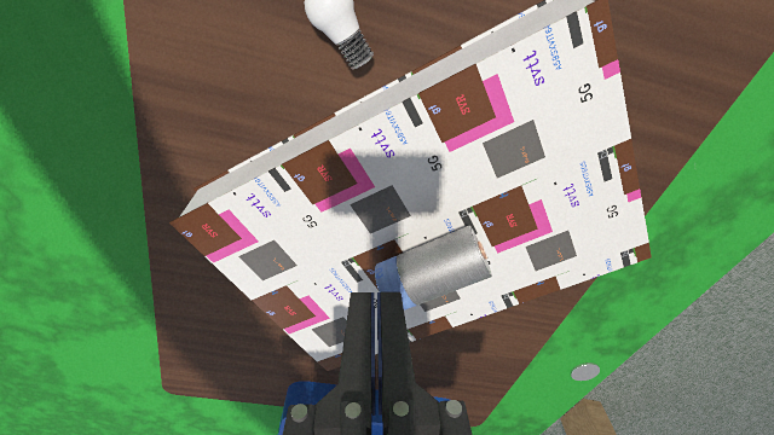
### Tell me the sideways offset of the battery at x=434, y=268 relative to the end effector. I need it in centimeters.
right by 2.7 cm

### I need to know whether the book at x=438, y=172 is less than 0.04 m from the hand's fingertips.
no

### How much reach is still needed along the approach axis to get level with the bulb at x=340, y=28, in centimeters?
5.3 cm

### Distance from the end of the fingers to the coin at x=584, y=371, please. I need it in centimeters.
24.8 cm

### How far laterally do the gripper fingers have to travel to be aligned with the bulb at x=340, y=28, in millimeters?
left by 12 mm

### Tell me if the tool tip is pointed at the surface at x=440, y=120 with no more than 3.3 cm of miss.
no

